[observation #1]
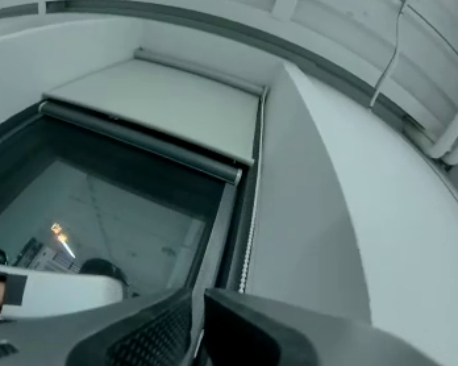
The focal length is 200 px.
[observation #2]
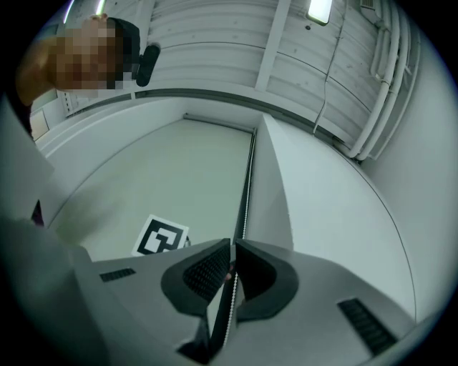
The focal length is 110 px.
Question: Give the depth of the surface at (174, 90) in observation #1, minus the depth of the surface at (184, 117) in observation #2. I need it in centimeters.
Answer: -22.1cm

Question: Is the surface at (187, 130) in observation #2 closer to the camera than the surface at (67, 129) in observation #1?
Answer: No

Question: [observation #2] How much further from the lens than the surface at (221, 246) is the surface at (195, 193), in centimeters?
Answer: ~30.0cm

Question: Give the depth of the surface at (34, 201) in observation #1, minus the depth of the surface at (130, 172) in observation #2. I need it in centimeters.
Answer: -9.3cm

